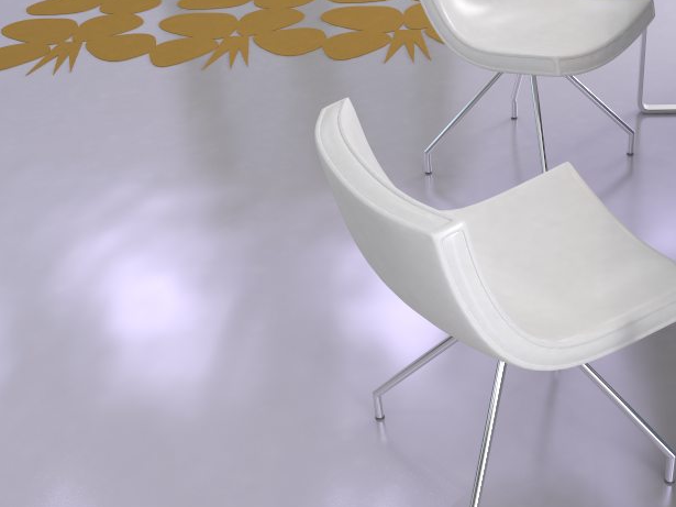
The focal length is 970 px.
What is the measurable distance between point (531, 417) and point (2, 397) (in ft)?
4.27

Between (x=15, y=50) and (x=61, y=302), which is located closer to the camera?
(x=61, y=302)

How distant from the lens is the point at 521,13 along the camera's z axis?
2.96 metres

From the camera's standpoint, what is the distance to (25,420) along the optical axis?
2.41 metres

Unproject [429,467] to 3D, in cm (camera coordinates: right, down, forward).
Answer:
(20, 47, 211)

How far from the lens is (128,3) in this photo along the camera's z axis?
484cm

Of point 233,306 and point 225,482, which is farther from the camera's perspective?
point 233,306

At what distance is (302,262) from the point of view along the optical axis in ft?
9.27

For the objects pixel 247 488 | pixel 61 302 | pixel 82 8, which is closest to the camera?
pixel 247 488

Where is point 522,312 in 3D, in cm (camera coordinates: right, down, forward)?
(34, 11, 176)

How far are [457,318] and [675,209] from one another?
60.3 inches

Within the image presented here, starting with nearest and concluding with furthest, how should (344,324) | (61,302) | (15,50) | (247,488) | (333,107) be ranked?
(333,107) → (247,488) → (344,324) → (61,302) → (15,50)

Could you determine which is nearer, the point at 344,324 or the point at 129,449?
the point at 129,449

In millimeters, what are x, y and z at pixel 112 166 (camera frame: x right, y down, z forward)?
(-774, -299, 3453)

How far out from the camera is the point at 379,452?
2.16 m

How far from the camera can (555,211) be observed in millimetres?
2009

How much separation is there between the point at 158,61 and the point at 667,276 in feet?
9.58

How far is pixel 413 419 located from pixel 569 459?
372mm

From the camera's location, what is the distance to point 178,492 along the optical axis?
7.04 ft

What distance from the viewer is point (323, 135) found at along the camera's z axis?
1717 mm

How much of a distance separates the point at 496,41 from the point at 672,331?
3.27 ft

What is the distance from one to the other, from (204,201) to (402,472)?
1371mm

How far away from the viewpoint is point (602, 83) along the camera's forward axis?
11.7ft
